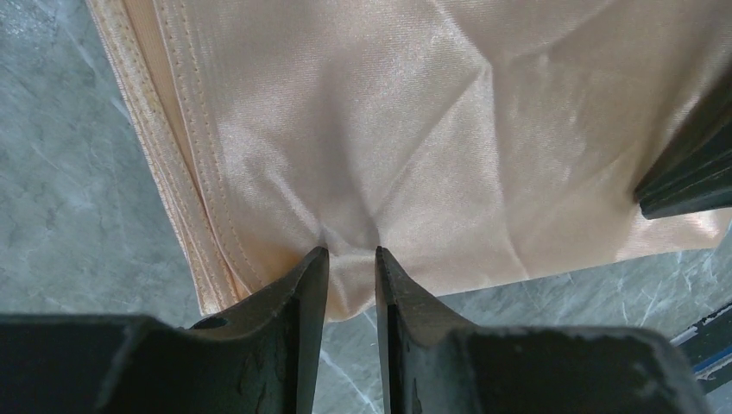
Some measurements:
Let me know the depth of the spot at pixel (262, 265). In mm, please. 147 millimetres or so.
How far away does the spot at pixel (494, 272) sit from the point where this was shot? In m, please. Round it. 0.18 metres.
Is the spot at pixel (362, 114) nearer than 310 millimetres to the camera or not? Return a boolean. True
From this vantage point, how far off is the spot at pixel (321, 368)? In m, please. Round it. That's 0.19 metres.
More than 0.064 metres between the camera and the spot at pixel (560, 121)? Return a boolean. True
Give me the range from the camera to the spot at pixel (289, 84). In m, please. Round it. I'd estimate 0.11 metres.
